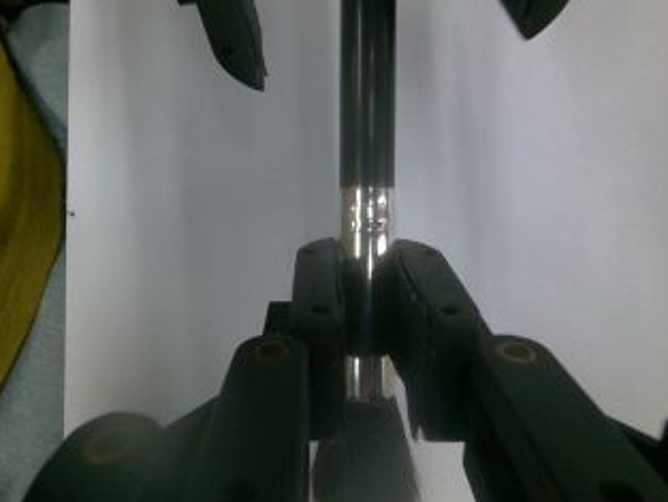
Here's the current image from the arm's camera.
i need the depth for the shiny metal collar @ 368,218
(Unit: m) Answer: 0.085 m
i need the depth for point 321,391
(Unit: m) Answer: 0.072 m
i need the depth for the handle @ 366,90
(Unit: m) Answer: 0.082 m
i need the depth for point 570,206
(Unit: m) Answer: 0.156 m
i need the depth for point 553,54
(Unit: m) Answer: 0.158 m
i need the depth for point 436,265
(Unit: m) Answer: 0.088 m
